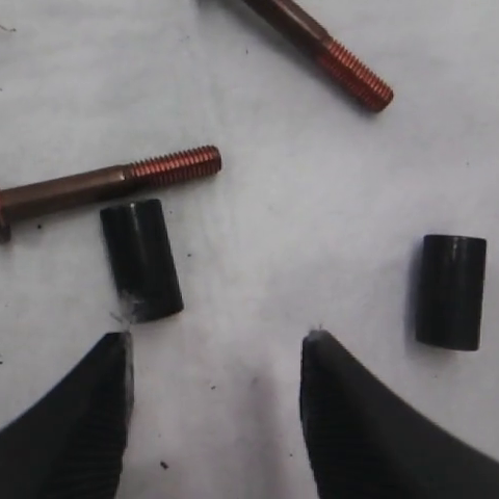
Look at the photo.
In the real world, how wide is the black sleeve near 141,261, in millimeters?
Roughly 18 mm.
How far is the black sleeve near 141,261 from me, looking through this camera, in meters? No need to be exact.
Roughly 0.14 m from the viewpoint.
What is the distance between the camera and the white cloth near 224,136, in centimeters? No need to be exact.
Depth: 16 cm.
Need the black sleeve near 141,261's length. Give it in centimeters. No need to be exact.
3 cm end to end.
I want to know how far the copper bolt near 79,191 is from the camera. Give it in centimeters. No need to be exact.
I'd say 15 cm.
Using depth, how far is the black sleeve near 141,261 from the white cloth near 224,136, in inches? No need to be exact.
They're about 2 in apart.
